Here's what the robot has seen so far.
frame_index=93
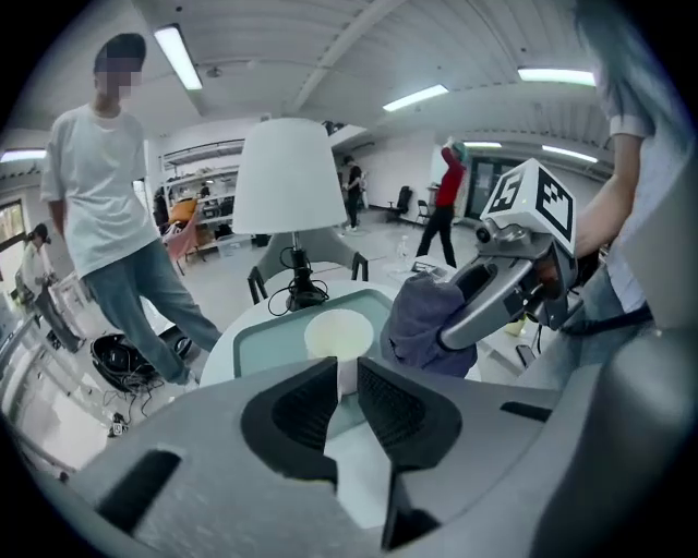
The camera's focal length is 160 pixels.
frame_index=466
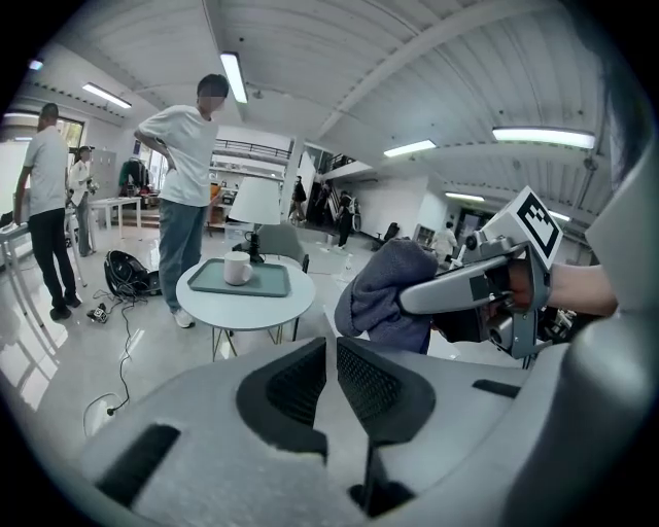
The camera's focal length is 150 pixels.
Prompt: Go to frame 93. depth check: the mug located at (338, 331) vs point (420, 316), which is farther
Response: mug located at (338, 331)

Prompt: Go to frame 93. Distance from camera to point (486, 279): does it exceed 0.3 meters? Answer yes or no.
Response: No

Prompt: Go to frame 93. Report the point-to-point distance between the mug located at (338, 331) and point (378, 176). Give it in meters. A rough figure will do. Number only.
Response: 5.54

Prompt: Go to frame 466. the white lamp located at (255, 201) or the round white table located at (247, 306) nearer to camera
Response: round white table

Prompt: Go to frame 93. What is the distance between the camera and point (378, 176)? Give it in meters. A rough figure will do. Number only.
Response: 4.62

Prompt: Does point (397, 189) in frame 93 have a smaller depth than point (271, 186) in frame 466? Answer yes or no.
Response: No

